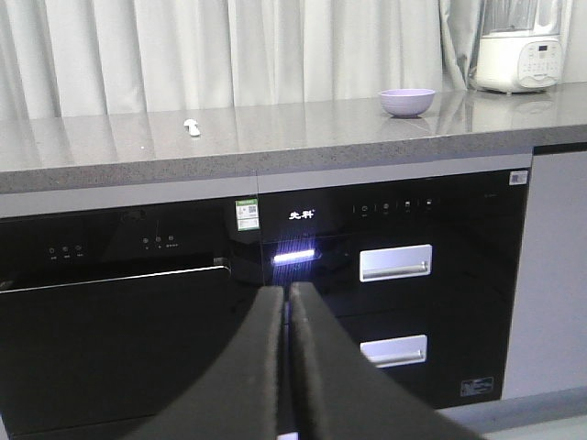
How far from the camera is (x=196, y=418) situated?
0.06 m

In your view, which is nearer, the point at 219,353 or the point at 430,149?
the point at 430,149

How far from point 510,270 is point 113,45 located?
1.24 m

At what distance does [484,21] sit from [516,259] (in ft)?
2.75

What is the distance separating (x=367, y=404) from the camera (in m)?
0.07

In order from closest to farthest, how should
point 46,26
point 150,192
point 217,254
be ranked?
point 150,192
point 217,254
point 46,26

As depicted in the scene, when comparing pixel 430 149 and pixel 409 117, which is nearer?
pixel 430 149

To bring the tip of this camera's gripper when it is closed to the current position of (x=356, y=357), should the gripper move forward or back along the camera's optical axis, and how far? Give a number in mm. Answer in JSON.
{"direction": "back", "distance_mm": 38}

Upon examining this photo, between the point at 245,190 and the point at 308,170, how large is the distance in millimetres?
132

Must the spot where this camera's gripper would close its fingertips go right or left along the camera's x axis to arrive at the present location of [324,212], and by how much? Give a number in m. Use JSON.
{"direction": "right", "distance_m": 0.083}

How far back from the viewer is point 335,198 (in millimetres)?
935

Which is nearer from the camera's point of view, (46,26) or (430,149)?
(430,149)

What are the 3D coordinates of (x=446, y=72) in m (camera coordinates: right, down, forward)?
(0.543, -0.428, 1.532)

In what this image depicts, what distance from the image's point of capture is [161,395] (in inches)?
40.03

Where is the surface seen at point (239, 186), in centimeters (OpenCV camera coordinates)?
(-8.7, -2.7, 89.4)

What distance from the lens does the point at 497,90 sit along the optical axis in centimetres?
140.8

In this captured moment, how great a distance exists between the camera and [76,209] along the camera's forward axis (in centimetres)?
85.9

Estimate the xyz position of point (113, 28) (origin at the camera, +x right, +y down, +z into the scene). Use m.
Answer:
(-0.500, -0.503, 1.340)

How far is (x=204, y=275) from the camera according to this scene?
922 millimetres

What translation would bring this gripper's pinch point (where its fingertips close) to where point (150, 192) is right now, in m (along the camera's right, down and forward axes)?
(-0.255, -0.046, 0.751)

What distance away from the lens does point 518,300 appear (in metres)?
1.09

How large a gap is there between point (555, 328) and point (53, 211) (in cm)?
117.1

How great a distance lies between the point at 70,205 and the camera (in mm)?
854

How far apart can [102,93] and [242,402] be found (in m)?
1.50

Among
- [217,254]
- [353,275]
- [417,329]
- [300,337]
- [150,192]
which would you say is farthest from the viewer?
[417,329]

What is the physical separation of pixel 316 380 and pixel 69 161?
88.8 centimetres

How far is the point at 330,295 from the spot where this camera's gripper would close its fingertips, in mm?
914
